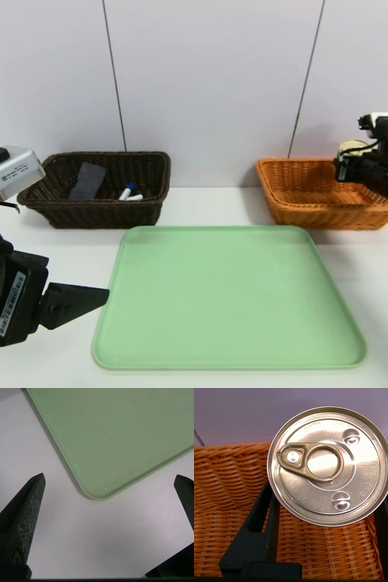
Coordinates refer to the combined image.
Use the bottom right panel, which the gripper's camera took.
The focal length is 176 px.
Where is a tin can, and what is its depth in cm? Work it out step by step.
Position in the image: (330, 466)
Endpoints: (330, 406), (330, 526)
Size in the image = 526 - 406 = 120 px
Real size: about 7.0 cm
Depth = focal length * real size / size in the image = 176 * 7.0 / 120 = 10.3 cm
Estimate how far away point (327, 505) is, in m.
0.095
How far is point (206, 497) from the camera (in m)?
0.207
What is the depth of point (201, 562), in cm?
18.9
